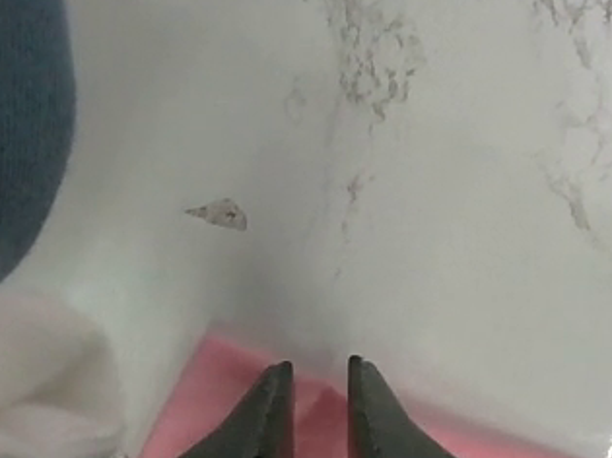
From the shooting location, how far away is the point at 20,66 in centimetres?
6.6

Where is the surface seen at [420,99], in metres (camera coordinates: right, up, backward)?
(0.023, 0.026, -0.156)

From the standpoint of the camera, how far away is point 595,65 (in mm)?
160

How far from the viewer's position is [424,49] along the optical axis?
0.155 meters

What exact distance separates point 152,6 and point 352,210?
2.15 inches

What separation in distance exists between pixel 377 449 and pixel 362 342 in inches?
2.46

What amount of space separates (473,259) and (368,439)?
70 mm

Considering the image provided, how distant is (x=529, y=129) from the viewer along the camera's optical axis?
0.159 meters

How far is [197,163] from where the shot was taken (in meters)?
0.150

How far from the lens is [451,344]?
0.161 metres

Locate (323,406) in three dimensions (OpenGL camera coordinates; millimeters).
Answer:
(4, -37, -158)

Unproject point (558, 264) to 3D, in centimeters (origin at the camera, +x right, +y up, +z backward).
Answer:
(5.5, -0.8, -16.3)

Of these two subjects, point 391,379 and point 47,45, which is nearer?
point 47,45

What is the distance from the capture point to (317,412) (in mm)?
157

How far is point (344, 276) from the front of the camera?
0.514 feet

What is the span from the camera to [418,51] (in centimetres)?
15.5

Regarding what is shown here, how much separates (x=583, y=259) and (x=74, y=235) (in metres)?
0.106

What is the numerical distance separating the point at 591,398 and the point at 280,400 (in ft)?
0.275

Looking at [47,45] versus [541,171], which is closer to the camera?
[47,45]

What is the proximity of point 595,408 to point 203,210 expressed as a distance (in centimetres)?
9.8
